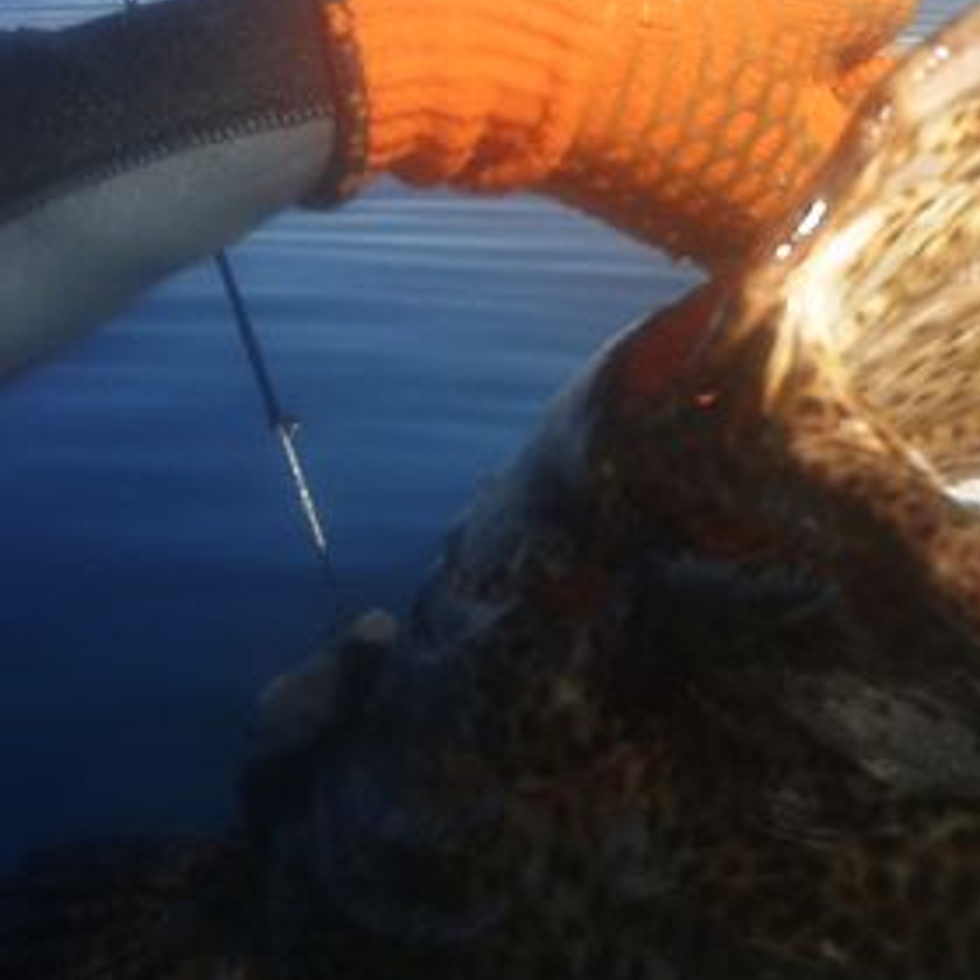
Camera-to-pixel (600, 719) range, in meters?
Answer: 0.476m.
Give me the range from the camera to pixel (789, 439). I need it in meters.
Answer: 0.420m.
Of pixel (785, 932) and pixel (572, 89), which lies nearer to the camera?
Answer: Pixel (785, 932).
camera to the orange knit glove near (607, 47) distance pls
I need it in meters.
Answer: 0.640m.
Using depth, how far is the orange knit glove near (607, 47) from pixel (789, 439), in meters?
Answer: 0.238m.
